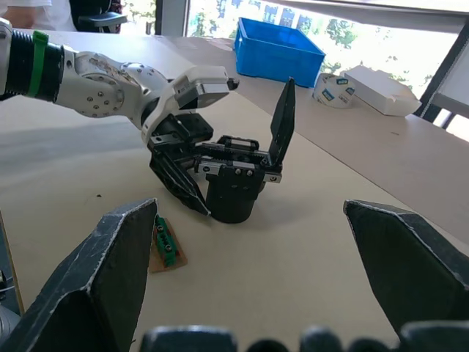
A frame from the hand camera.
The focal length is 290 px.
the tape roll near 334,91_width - 7.9 cm
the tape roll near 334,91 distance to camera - 57.4 cm
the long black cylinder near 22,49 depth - 24.2 cm
